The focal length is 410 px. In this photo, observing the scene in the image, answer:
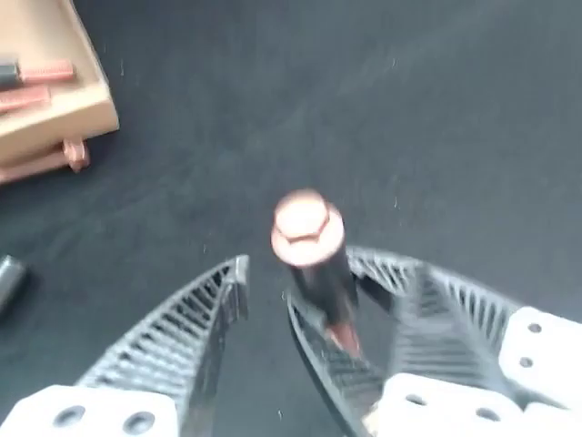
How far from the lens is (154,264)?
245mm

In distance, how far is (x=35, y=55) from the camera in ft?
0.83

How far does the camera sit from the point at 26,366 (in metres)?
0.22

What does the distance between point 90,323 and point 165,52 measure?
17.9 centimetres

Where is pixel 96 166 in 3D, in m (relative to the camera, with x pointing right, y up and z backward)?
(-0.112, 0.028, -0.251)

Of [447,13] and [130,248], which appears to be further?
[447,13]

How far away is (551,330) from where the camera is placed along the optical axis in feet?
0.36

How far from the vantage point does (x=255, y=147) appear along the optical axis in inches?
10.90

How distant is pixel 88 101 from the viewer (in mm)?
228

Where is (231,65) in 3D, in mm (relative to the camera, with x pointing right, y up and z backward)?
(-35, 102, -289)

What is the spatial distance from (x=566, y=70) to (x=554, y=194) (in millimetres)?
123

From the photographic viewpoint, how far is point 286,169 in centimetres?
27.8

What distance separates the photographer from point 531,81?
35.1 centimetres

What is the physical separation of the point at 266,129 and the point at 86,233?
0.428ft

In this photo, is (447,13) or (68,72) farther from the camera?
(447,13)

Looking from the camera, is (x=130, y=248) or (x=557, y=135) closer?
(x=130, y=248)

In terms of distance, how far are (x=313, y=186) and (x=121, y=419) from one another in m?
0.22

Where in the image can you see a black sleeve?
[7,278]
